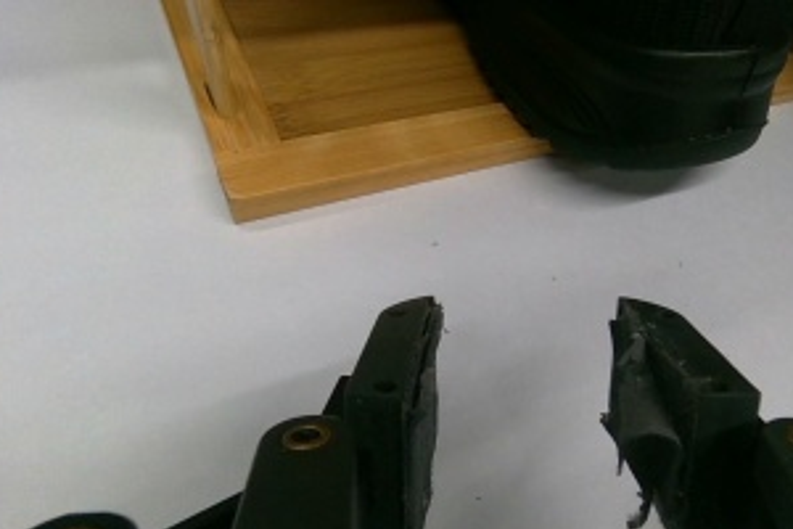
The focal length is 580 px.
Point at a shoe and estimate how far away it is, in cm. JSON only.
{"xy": [633, 80], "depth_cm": 16.4}
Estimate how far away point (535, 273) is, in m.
0.177
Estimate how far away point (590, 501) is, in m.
0.141
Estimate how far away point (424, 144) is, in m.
0.186
